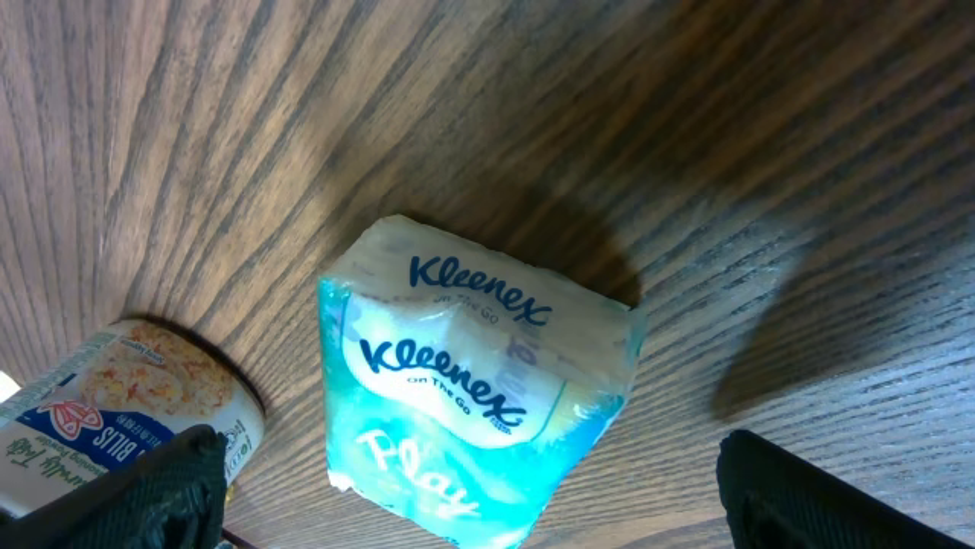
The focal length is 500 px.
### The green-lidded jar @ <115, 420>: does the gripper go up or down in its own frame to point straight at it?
down

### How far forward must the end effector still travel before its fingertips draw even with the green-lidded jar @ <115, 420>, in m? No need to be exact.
0.03 m

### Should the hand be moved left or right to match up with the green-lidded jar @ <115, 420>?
left

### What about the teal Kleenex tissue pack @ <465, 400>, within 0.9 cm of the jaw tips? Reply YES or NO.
NO

